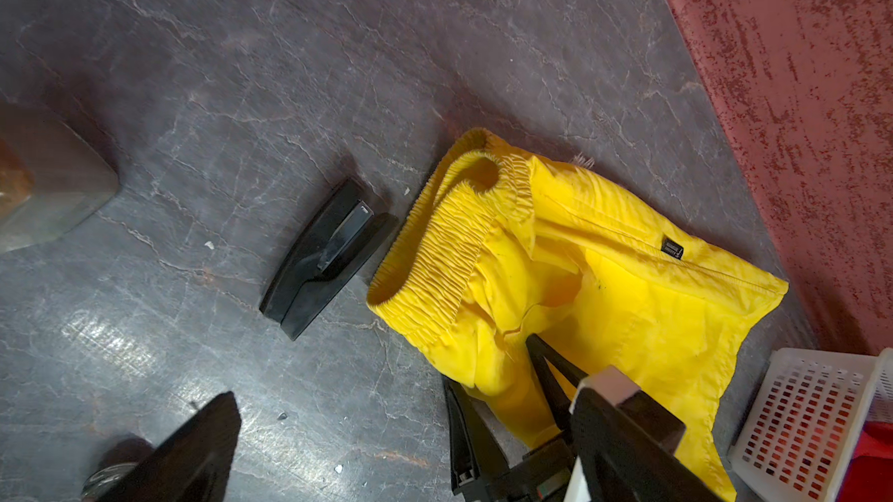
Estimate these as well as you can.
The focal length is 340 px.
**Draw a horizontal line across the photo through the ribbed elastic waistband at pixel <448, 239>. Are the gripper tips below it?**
yes

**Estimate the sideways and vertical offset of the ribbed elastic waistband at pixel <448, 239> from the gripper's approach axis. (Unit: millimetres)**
34 mm right and 38 mm down

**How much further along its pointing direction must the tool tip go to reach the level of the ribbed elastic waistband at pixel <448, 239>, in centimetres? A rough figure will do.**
about 15 cm

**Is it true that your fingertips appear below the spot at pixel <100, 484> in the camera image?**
no

